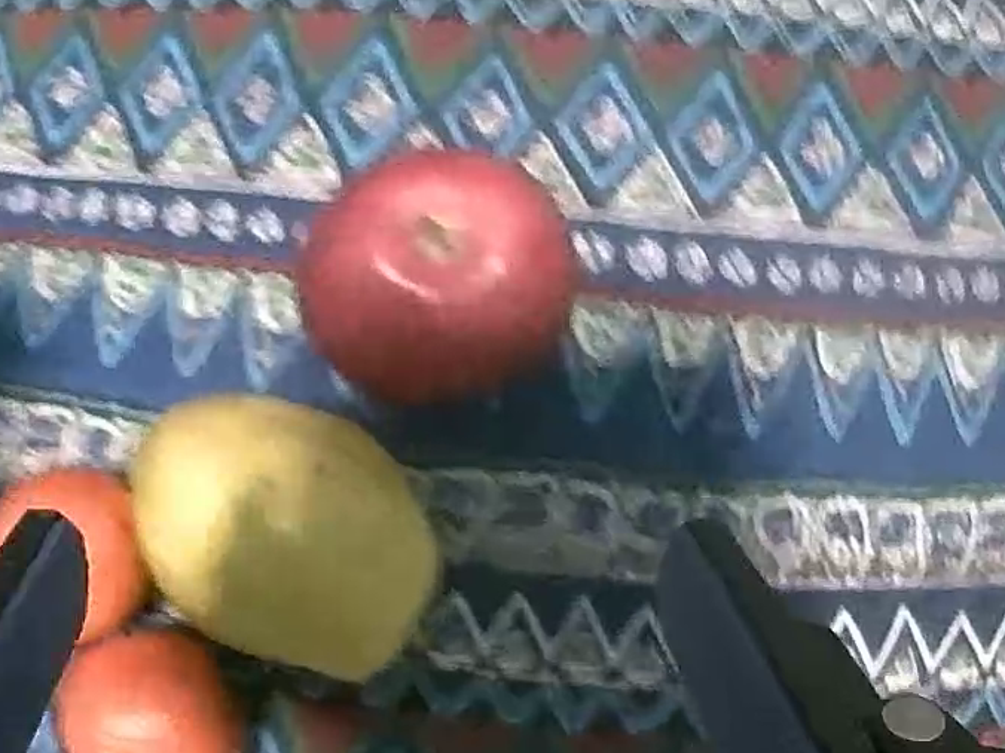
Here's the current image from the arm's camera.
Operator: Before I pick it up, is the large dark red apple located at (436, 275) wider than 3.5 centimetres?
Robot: yes
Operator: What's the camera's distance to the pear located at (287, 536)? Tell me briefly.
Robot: The pear located at (287, 536) sits 7.5 inches from the camera.
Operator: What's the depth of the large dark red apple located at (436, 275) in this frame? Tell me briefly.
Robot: The large dark red apple located at (436, 275) is at a depth of 8.3 inches.
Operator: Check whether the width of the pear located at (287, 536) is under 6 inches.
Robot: yes
